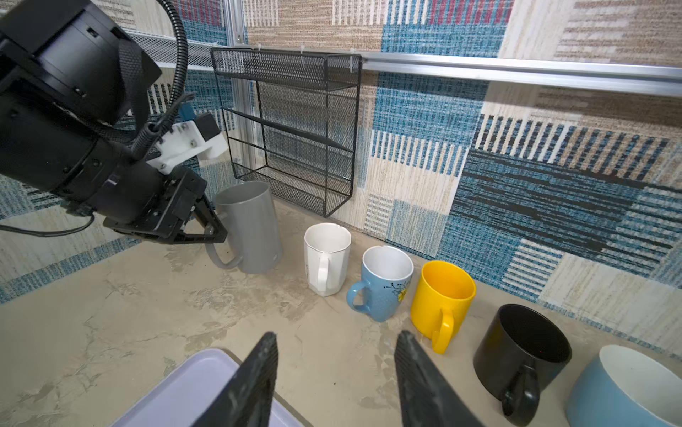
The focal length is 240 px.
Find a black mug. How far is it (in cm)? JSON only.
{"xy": [522, 354], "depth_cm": 29.0}
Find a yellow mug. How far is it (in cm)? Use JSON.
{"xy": [429, 303], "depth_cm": 36.7}
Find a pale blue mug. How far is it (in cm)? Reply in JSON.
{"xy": [605, 399], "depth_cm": 26.5}
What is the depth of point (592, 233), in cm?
42.6
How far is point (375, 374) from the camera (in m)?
0.350
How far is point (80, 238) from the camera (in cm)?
52.2
